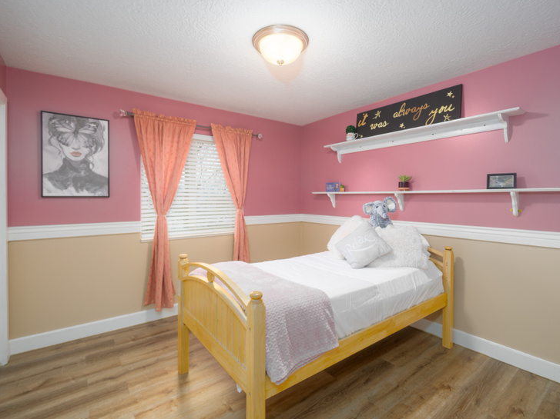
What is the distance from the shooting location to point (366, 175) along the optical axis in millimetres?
3635

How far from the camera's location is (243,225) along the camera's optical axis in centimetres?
392

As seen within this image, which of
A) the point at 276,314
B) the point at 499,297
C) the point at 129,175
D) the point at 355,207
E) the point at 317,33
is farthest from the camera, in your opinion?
the point at 355,207

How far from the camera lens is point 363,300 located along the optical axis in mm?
2019

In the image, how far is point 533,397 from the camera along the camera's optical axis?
2.06m

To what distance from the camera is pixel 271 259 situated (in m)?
4.31

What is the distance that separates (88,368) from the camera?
2.41 meters

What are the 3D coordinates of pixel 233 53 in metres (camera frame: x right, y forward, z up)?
(-0.38, 2.33, 1.29)

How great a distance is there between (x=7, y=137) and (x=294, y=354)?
3.06 metres

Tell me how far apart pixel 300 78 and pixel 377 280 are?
2032mm

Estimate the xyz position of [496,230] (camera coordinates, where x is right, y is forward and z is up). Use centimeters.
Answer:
(195, 253, -18)

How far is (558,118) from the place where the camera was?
2169 mm

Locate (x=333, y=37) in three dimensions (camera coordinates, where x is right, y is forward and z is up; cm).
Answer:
(40, 209, 129)

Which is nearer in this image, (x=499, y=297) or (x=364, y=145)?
(x=499, y=297)

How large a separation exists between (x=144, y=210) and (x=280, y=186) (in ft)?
6.41

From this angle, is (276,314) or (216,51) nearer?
(276,314)

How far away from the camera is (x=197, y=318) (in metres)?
2.17

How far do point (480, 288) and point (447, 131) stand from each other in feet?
5.07

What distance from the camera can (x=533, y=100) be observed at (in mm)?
2286

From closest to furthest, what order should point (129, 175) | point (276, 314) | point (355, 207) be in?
1. point (276, 314)
2. point (129, 175)
3. point (355, 207)

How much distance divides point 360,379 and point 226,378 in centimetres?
107

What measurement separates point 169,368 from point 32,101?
2.76 meters

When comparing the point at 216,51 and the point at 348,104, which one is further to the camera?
the point at 348,104
